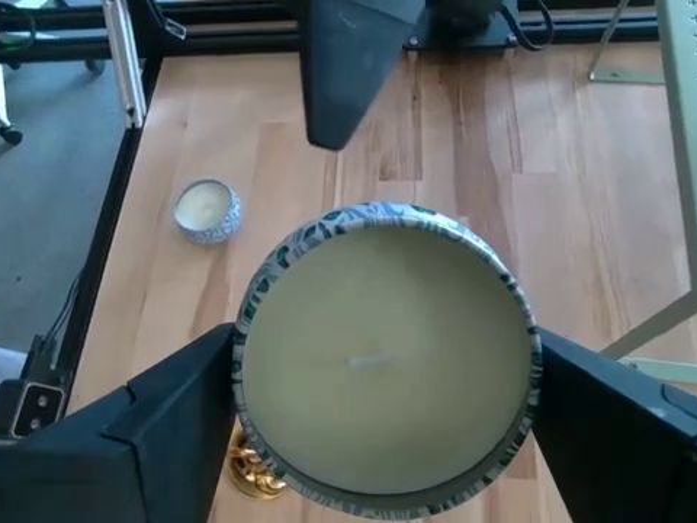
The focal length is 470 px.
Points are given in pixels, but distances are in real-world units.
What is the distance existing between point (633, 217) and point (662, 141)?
0.10 metres

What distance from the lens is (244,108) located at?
54.0 cm

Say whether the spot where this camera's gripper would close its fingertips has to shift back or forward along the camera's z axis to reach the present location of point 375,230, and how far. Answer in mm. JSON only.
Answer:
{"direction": "back", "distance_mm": 22}

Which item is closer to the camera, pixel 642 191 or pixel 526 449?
pixel 526 449

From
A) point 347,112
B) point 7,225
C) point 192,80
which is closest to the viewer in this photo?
point 347,112

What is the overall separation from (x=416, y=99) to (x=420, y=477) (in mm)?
485

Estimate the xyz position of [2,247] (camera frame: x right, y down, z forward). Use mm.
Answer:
(-1134, -45, 1507)

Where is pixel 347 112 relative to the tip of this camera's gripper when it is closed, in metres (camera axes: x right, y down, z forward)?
(-0.009, -0.065, 0.036)

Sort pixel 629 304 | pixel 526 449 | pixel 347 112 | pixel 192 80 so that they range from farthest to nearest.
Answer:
1. pixel 192 80
2. pixel 629 304
3. pixel 526 449
4. pixel 347 112

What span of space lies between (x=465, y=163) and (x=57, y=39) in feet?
1.75

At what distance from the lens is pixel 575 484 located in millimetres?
84

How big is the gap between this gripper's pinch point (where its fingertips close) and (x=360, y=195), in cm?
38.1

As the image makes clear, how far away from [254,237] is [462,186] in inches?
8.45

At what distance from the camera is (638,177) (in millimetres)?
461

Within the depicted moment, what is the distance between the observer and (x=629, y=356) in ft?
1.30

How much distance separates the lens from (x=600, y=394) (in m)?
0.08

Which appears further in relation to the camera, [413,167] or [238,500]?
[413,167]

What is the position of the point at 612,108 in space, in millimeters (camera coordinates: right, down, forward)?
(277, -161, 496)

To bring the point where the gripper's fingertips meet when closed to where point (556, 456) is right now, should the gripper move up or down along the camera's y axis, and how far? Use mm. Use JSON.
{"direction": "down", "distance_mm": 18}

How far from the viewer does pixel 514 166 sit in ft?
1.57

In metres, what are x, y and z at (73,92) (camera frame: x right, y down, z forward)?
(-1.039, -0.638, 1.744)

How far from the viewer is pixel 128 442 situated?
0.06 m

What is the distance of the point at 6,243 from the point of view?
1.51 metres

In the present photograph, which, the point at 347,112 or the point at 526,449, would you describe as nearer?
the point at 347,112

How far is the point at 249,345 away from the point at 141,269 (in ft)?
1.38

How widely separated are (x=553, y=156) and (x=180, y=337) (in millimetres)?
408

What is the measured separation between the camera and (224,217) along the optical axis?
44.8 cm
